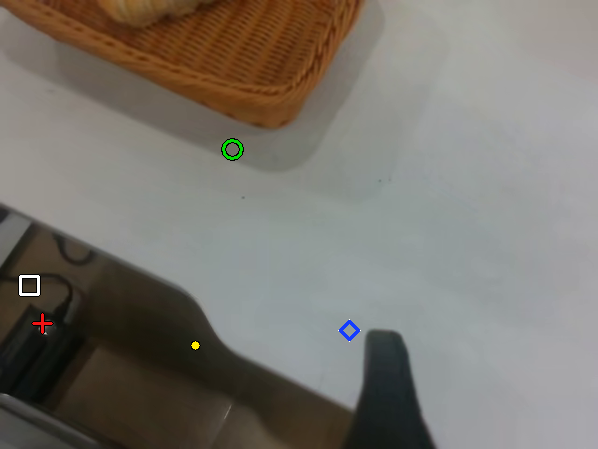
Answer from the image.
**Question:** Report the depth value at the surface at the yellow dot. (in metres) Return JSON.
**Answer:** {"answer_m": 1.228}

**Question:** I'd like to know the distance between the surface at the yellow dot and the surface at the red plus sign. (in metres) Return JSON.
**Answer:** {"answer_m": 0.314}

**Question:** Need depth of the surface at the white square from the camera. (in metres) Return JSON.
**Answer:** {"answer_m": 1.272}

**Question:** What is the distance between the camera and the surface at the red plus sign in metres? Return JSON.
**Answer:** {"answer_m": 1.176}

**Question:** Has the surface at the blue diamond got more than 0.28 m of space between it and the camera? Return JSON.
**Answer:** {"answer": true}

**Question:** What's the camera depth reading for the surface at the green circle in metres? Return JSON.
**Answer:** {"answer_m": 0.458}

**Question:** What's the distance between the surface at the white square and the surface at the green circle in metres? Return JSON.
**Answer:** {"answer_m": 0.995}

